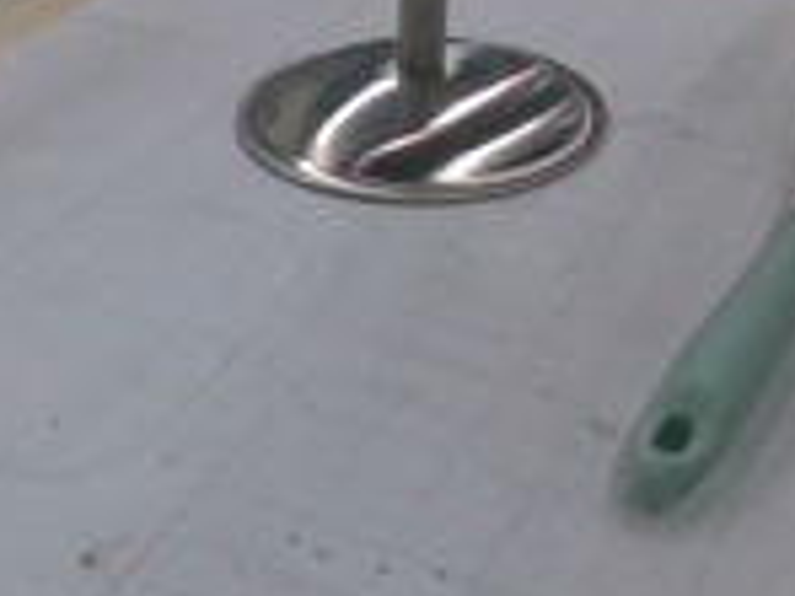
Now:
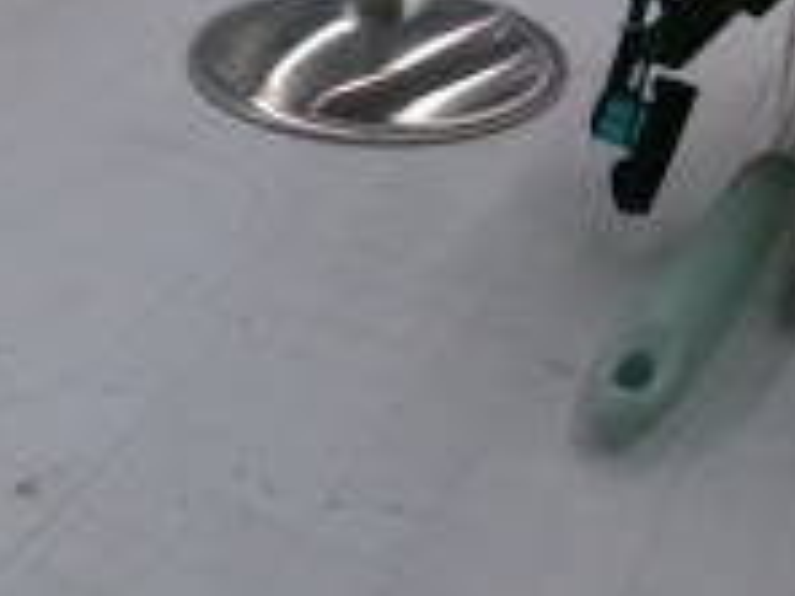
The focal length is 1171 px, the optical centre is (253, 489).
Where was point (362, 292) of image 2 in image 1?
[408, 355]
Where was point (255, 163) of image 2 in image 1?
[301, 227]
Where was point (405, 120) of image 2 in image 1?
[446, 179]
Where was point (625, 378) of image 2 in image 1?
[664, 442]
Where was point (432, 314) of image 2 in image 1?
[476, 376]
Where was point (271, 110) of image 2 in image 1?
[317, 173]
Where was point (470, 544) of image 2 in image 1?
out of view
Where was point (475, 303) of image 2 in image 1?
[518, 363]
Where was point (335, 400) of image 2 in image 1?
[383, 465]
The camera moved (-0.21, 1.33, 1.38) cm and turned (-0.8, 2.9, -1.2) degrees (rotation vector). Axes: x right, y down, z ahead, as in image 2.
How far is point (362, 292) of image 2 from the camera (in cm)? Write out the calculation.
Match in image 1: (408, 355)
Lens distortion: small
Corrected for the turn = (408, 355) rotated by (0.8, -2.9, 1.2) degrees = (351, 342)
Parallax in y = 342 − 292 = 50 px
Pixels from centre = 342 − 489 = -147 px
Depth = (focal length × move down − pixels from centre × move ahead) / parallax = (1171 × 1.33 − (-147) × 1.38) / 50 = (1557.43 − (-202.86)) / 50 = 1760.29 / 50 = 35.2 cm
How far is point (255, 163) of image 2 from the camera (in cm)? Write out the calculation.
Match in image 1: (301, 227)
Lens distortion: small
Corrected for the turn = (301, 227) rotated by (0.8, -2.9, 1.2) degrees = (247, 210)
Parallax in y = 210 − 163 = 47 px
Pixels from centre = 210 − 489 = -279 px
Depth = (focal length × move down − pixels from centre × move ahead) / parallax = (1171 × 1.33 − (-279) × 1.38) / 47 = (1557.43 − (-385.02)) / 47 = 1942.45 / 47 = 41.3 cm
